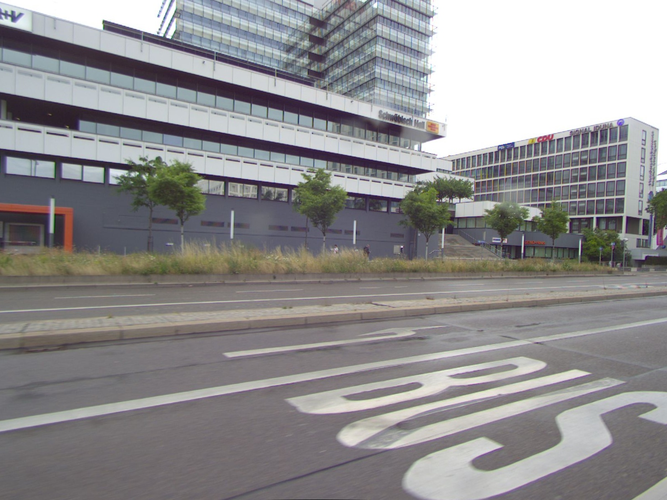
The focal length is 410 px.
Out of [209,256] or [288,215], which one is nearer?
[209,256]

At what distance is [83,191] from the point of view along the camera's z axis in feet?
112

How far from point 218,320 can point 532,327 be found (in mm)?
6447

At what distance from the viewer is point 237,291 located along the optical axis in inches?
573

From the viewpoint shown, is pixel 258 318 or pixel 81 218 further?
pixel 81 218

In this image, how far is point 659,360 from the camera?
615 cm

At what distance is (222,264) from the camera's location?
1997 centimetres

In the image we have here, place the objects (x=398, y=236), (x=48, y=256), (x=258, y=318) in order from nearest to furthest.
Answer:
1. (x=258, y=318)
2. (x=48, y=256)
3. (x=398, y=236)

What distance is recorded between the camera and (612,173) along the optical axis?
268 feet

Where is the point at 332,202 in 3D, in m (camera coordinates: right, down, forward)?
(-0.07, -2.86, 25.71)

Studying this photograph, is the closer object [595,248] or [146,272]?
[146,272]

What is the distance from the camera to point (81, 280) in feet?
52.5

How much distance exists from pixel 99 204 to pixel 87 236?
111 inches

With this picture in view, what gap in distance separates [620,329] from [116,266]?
17.6m

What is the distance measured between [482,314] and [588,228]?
78106 mm

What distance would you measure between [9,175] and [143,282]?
23.5 m

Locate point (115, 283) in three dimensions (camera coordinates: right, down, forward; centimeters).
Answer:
(-893, 131, 1647)

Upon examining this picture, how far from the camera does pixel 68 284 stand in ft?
50.8

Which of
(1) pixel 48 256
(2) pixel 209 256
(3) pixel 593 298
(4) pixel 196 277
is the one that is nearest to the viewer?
(3) pixel 593 298

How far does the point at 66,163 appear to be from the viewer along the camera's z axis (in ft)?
110

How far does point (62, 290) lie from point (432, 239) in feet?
157

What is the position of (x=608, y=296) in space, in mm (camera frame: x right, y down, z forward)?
(10125, 1668, 15459)

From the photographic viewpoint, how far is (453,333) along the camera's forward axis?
7767 mm
